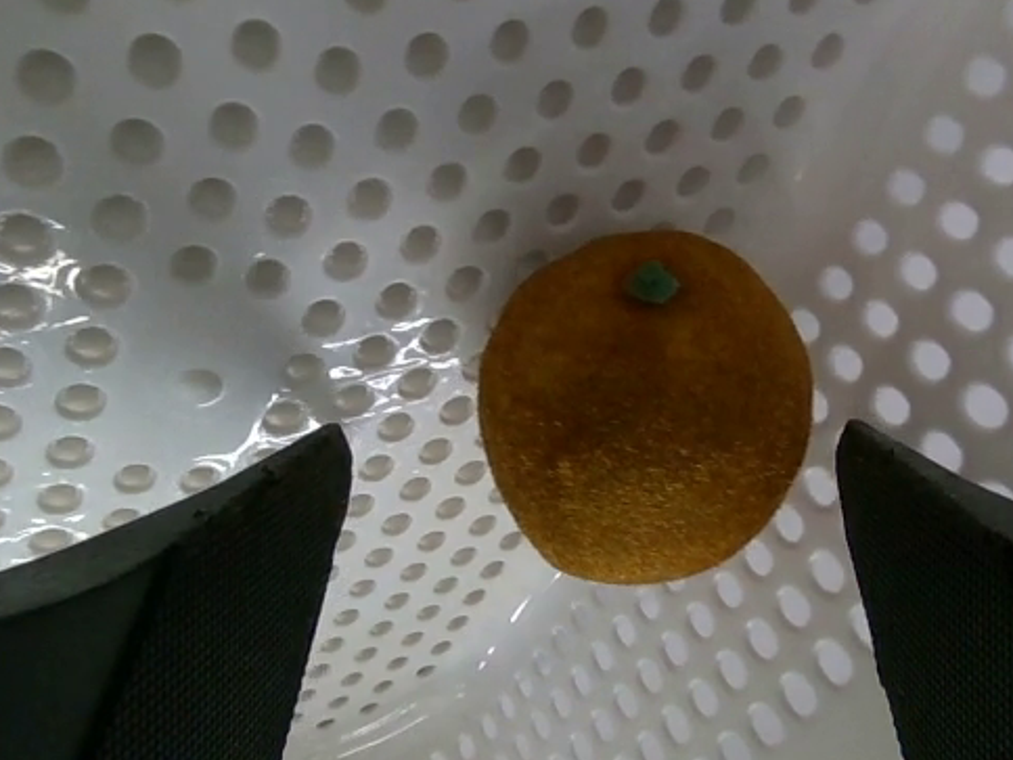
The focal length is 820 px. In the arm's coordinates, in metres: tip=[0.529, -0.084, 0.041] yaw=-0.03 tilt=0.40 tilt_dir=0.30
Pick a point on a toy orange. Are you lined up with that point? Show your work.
Toy orange: at (645, 407)
Going straight down, the gripper lands at: (582, 426)
Offset right in the image ≈ 0.004 m
Offset up in the image ≈ 0.020 m
Image right, in the arm's axes = (cos(yaw), sin(yaw)) = (cos(-0.03), sin(-0.03)) = (1.000, -0.030)
Image up, in the arm's axes = (-sin(yaw), cos(yaw)) = (0.030, 1.000)
Move = offset right × image right + offset up × image up = 0.004 × (1.000, -0.030) + 0.020 × (0.030, 1.000) = (0.005, 0.020) m
Goal = tip + move = (0.529, -0.084) + (0.005, 0.020) = (0.534, -0.064) m
Length of the move = √(0.005² + 0.020²) = 0.021 m
Lined up (within 0.02 m)? 0.021 ≥ 0.02, so no
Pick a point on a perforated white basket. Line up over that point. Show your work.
Perforated white basket: at (237, 82)
Going straight down, the gripper lands at: (582, 426)
Offset right in the image ≈ -0.040 m
Offset up in the image ≈ 0.064 m
Image right, in the arm's axes = (cos(yaw), sin(yaw)) = (cos(-0.03), sin(-0.03)) = (1.000, -0.030)
Image up, in the arm's axes = (-sin(yaw), cos(yaw)) = (0.030, 1.000)
Move = offset right × image right + offset up × image up = -0.040 × (1.000, -0.030) + 0.064 × (0.030, 1.000) = (-0.038, 0.065) m
Goal = tip + move = (0.529, -0.084) + (-0.038, 0.065) = (0.491, -0.019) m
Length of the move = √((-0.038)² + 0.065²) = 0.075 m
Lined up already (within 0.02 m)? 0.075 ≥ 0.02, so no
